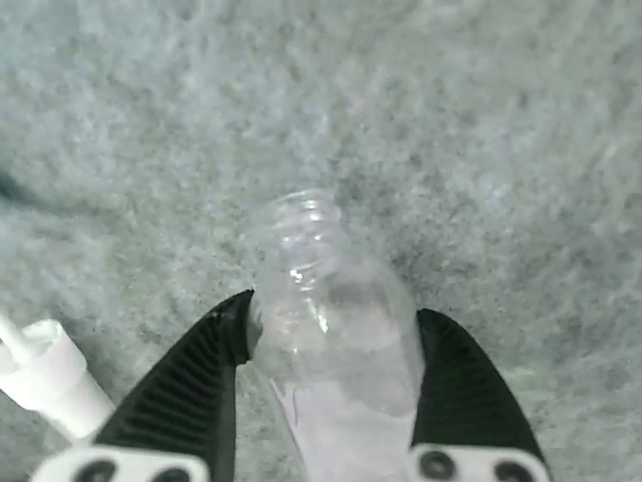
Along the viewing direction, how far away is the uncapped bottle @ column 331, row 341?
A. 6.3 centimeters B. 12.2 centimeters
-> B
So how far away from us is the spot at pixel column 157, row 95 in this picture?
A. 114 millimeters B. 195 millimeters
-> A
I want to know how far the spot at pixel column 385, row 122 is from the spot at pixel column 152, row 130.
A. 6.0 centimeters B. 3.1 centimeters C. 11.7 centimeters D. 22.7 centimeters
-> A
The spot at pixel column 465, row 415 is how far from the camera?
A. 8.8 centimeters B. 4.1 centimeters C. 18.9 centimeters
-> A
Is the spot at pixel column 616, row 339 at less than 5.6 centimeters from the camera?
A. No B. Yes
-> A
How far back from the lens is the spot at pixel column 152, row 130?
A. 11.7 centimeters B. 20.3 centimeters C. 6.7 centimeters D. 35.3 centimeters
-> A
